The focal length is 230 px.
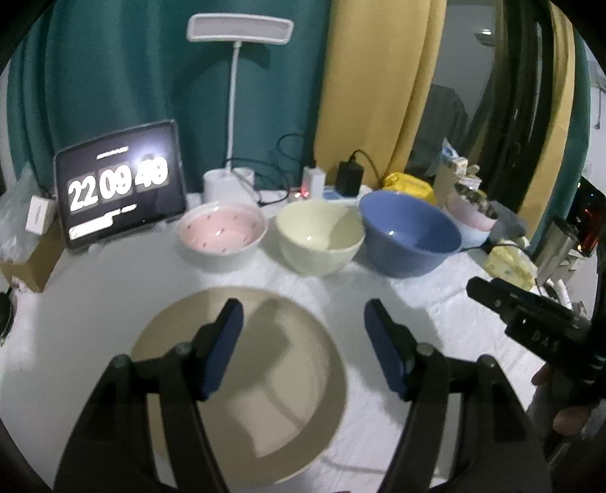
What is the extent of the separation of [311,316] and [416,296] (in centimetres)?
17.7

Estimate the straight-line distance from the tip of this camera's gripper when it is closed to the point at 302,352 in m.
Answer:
0.106

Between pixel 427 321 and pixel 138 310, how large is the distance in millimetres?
369

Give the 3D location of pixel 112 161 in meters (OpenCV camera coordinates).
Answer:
(-0.313, -0.136, 0.270)

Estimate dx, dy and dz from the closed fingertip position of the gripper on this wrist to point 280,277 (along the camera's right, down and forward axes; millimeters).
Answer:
(-27, 9, 175)

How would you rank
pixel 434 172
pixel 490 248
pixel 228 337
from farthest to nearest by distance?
pixel 434 172 → pixel 490 248 → pixel 228 337

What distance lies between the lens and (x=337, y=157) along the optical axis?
452 mm

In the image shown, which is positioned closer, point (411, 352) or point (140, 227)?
point (411, 352)

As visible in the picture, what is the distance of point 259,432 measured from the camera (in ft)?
0.475

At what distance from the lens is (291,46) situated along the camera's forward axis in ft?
0.991

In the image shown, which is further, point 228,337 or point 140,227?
point 140,227

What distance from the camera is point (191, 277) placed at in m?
0.279

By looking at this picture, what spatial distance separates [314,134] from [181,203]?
29.3 cm

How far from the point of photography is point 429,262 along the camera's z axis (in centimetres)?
26.4

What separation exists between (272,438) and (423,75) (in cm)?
59.6

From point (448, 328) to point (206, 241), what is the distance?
36.5 centimetres

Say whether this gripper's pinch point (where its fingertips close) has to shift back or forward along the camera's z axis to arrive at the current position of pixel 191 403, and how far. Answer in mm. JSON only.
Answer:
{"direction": "back", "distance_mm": 82}

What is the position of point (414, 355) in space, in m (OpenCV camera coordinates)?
(0.041, 0.040, 0.070)

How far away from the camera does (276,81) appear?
34.1 cm

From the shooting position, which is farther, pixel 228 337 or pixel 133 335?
pixel 133 335

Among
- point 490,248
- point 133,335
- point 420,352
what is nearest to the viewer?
point 420,352

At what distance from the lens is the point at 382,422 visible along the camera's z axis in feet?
0.535

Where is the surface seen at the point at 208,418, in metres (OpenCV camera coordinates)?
(-0.081, 0.151, 0.147)

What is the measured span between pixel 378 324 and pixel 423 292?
260 mm

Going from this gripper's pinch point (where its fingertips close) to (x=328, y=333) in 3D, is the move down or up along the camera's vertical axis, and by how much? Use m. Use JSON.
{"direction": "down", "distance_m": 0.044}

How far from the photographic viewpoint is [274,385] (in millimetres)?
187

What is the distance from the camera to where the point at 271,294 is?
0.232m
